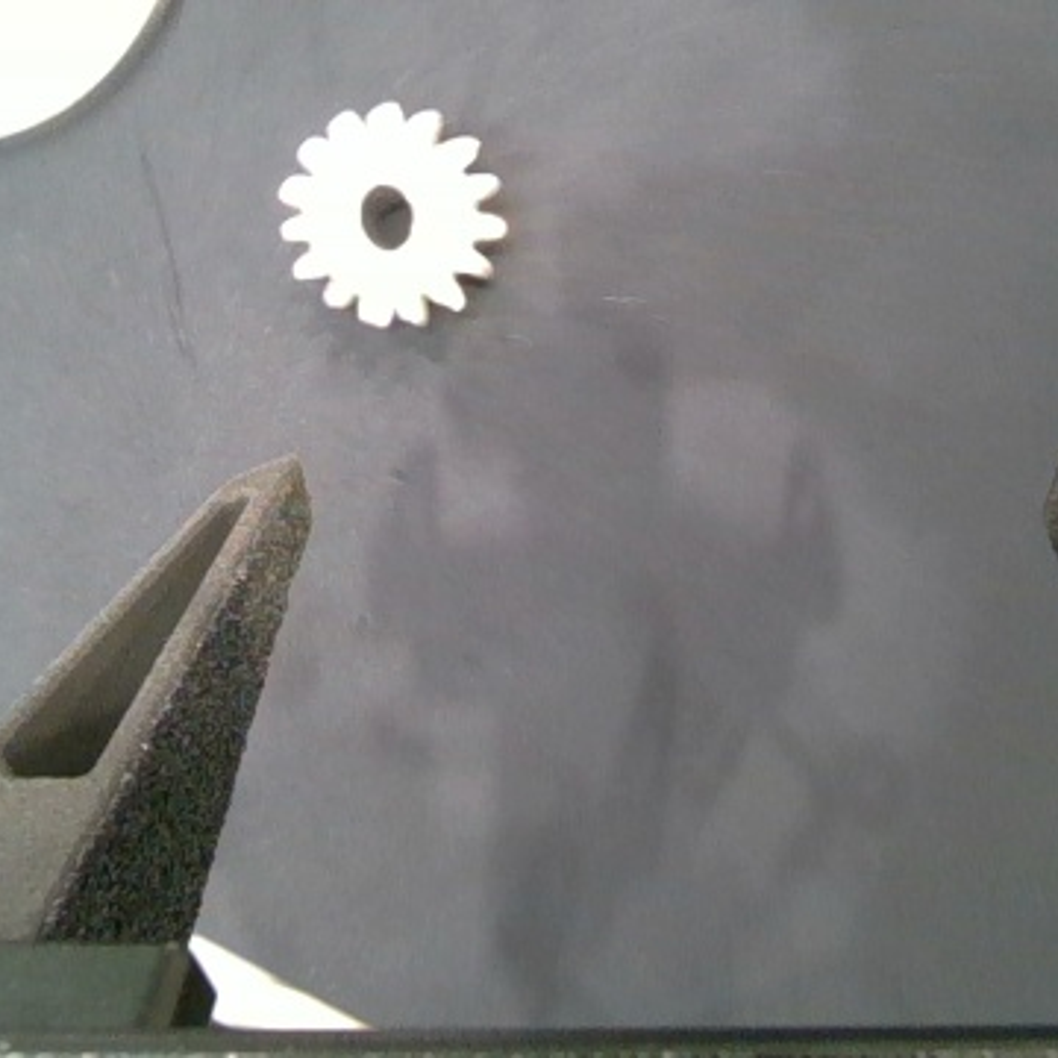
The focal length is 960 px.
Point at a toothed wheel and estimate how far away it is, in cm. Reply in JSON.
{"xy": [389, 221], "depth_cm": 24.9}
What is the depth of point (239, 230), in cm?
25.4
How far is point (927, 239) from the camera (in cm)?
25.5
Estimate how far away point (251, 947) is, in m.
0.293
